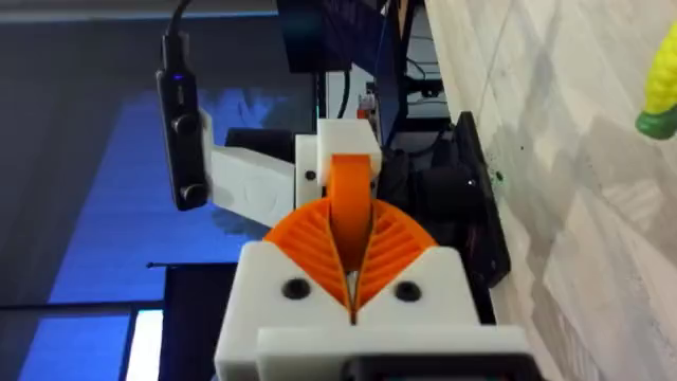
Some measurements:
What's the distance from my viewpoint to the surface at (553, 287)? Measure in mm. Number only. 296
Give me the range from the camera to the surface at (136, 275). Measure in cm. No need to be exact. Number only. 236
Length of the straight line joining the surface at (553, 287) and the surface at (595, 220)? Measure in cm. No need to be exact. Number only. 7
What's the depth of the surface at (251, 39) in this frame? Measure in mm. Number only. 3176
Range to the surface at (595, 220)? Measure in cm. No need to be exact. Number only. 25
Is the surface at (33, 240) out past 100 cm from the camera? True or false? true
